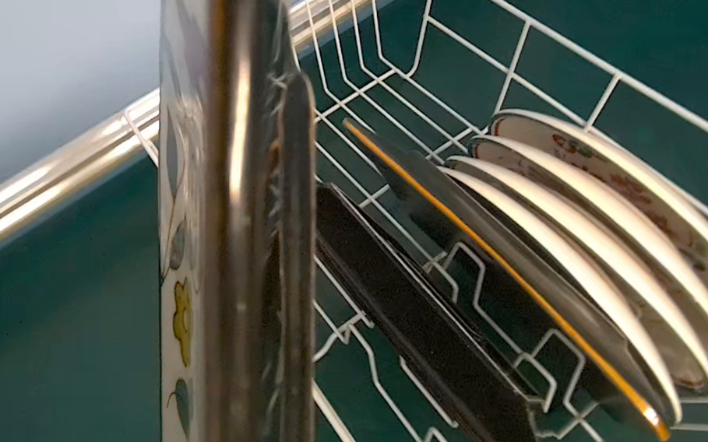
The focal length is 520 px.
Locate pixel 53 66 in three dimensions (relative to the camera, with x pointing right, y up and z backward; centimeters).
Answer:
(-26.8, 12.7, -42.3)

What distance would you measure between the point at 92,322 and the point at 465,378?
0.35 meters

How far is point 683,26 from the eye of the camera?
2.065 feet

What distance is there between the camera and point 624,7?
64.7 centimetres

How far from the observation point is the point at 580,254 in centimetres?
27.5

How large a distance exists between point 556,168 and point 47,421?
0.41m

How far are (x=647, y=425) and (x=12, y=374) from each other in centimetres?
45.4

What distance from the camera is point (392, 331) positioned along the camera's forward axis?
0.747 feet

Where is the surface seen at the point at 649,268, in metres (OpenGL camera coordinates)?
(0.138, -0.021, -0.281)

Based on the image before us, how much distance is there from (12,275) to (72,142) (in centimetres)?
14.2

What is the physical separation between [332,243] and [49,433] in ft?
1.03

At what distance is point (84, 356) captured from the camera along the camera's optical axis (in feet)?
1.39

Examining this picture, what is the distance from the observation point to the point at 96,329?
436 mm

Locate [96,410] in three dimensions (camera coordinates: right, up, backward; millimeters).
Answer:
(-213, -146, -402)

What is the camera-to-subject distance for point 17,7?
37.4 centimetres

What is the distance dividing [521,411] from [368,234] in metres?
0.10

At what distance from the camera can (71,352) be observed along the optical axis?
42.5 centimetres

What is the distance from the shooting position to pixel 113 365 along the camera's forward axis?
0.42 meters
